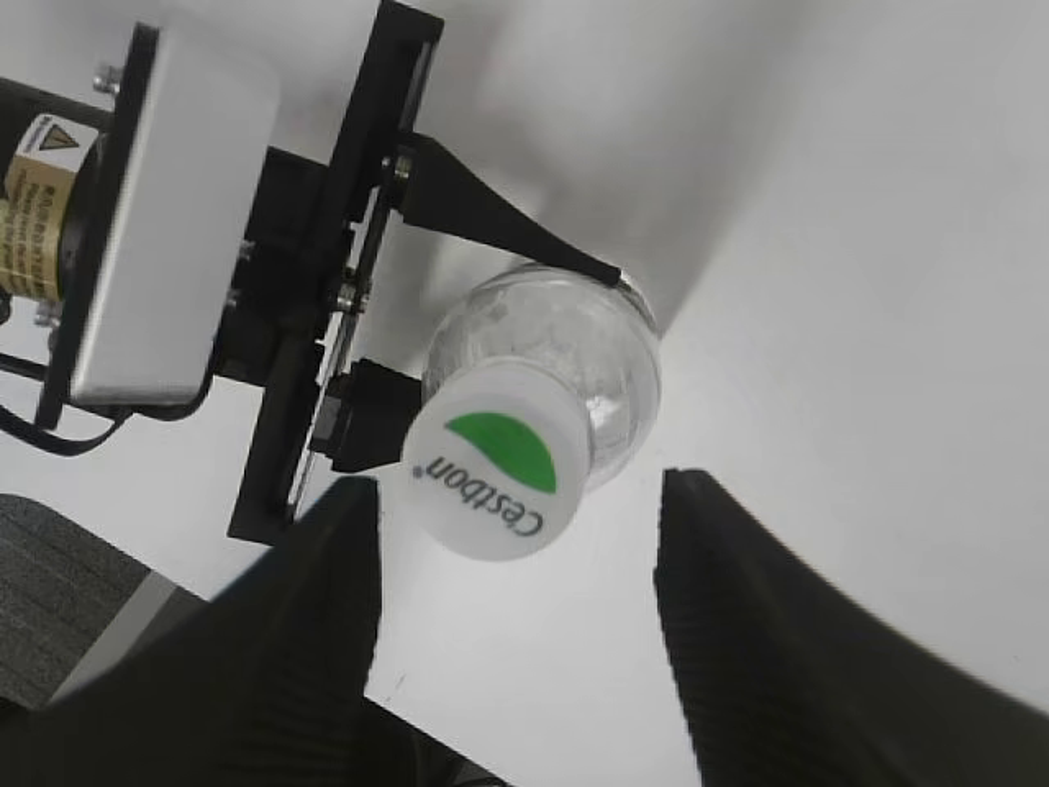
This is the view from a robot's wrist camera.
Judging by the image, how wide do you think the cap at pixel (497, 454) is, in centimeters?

Somewhere near 2.9 cm.

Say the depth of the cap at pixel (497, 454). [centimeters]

The cap at pixel (497, 454) sits about 12.5 cm away.

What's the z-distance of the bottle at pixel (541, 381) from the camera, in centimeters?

About 13.0 cm.

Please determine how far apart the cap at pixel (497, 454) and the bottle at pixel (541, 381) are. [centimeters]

1.4 cm or so.

